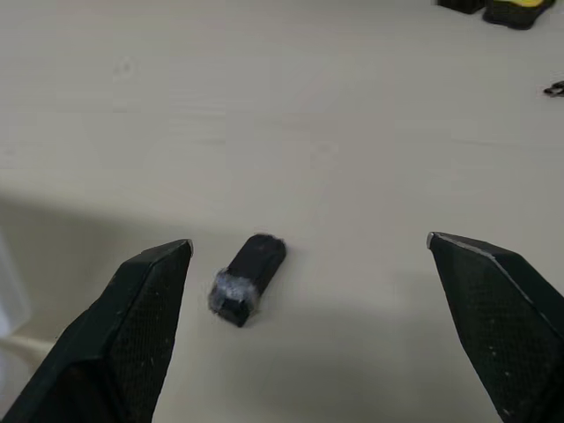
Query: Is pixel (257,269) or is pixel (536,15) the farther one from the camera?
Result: My answer is pixel (536,15).
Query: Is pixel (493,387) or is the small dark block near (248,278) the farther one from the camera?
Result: My answer is the small dark block near (248,278).
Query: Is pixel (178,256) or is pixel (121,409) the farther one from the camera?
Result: My answer is pixel (178,256).
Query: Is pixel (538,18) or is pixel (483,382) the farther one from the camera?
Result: My answer is pixel (538,18).
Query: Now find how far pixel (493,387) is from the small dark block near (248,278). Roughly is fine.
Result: About 9 cm.
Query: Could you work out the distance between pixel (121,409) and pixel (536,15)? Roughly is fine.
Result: 39 cm or so.
